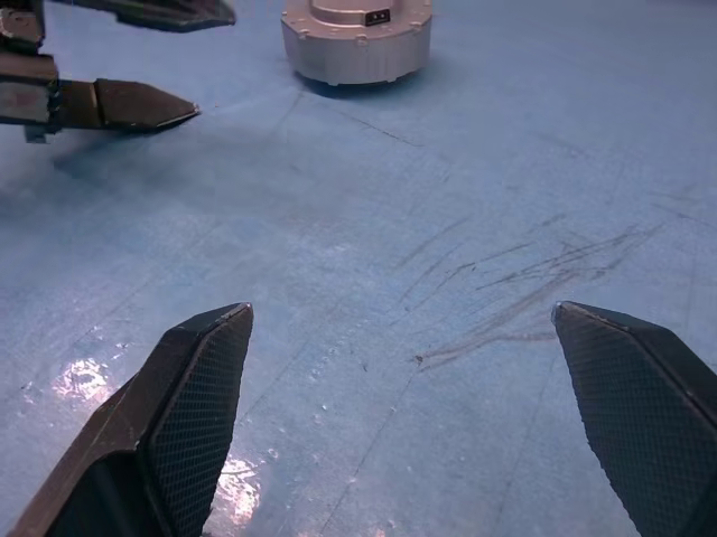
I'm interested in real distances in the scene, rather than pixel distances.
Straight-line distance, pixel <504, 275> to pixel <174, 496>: 14.4 cm.
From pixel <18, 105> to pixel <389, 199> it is 17.4 cm.
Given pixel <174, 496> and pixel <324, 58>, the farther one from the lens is pixel <324, 58>.
